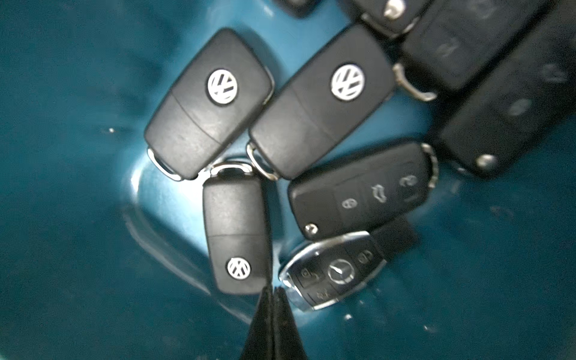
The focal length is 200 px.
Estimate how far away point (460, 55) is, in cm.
6.9
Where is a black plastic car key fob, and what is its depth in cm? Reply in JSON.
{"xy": [343, 84], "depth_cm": 7.6}
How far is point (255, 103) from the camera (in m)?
0.084
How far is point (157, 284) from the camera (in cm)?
10.7
